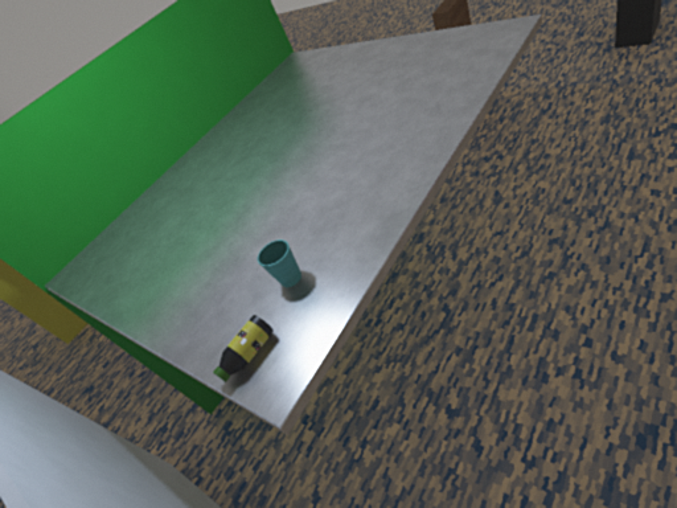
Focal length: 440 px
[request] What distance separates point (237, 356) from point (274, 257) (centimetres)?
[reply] Approximately 22.5 cm
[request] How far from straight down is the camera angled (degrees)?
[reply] Approximately 49 degrees
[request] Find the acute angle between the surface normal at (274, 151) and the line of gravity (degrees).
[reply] Approximately 0 degrees
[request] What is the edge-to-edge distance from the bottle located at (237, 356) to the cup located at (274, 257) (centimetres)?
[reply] Approximately 9.1 cm
